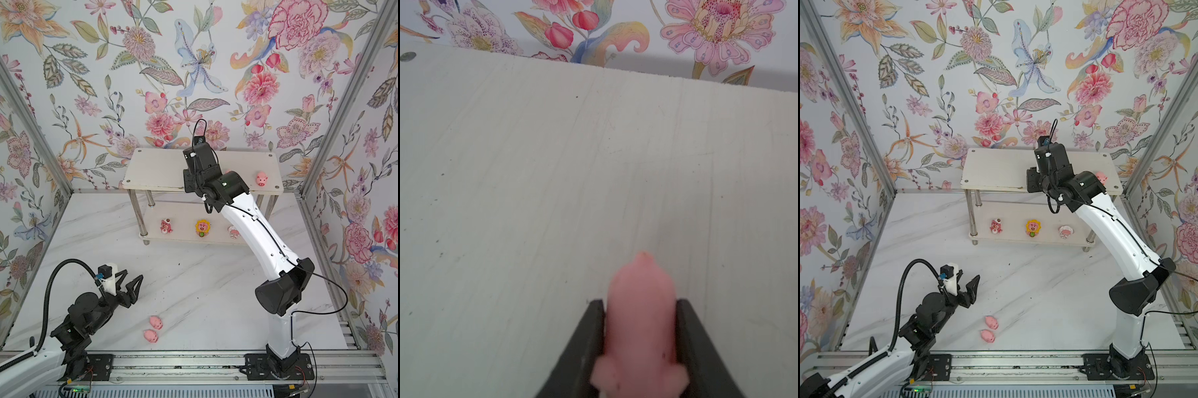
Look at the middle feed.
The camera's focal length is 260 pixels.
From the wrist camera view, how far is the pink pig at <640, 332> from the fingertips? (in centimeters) About 1.6 cm.
